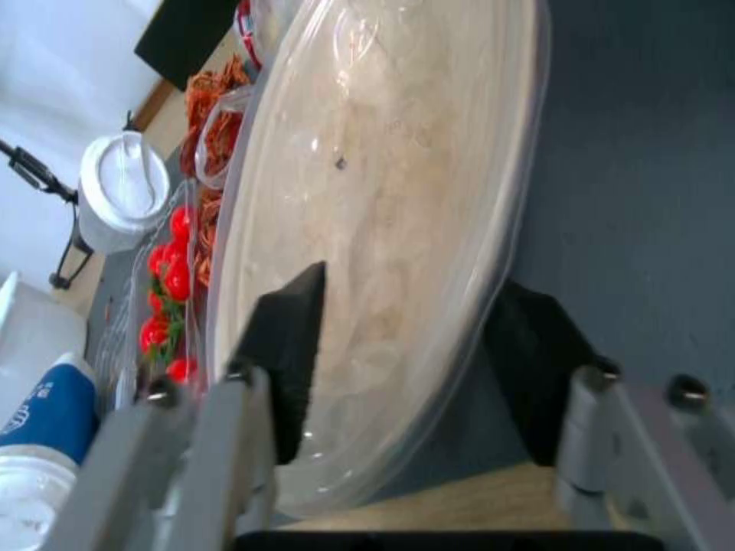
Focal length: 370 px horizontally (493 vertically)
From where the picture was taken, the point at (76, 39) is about 62 cm away.
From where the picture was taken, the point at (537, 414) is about 9 cm away.
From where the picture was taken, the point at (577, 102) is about 15 cm away.
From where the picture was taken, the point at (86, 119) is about 74 cm away.
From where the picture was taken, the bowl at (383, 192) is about 17 cm away.
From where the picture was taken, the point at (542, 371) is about 9 cm away.
